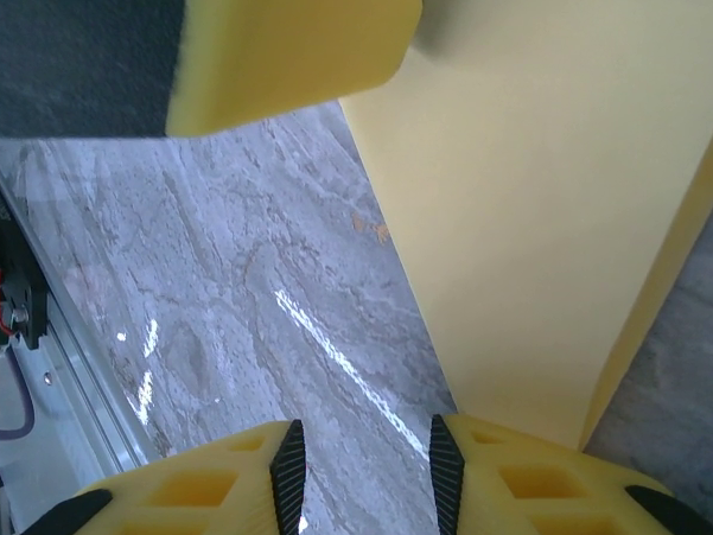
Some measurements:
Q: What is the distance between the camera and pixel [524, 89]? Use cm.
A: ~7.4 centimetres
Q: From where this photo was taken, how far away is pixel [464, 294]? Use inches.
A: ~3.5 inches
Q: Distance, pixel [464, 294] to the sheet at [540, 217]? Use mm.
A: ~21 millimetres
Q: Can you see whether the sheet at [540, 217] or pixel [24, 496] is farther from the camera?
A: pixel [24, 496]
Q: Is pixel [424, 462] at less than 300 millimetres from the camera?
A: yes
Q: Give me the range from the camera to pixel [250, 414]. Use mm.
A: ~153 millimetres
